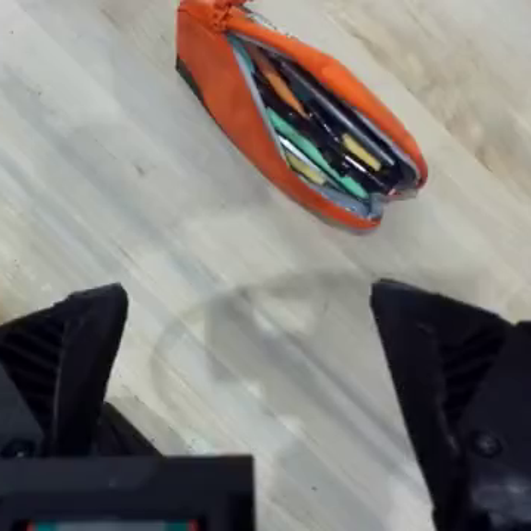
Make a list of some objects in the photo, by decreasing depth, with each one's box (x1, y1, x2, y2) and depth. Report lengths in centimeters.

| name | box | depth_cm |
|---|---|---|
| green pen | [266, 108, 369, 199] | 41.4 |
| orange pencil case | [177, 0, 428, 230] | 40.2 |

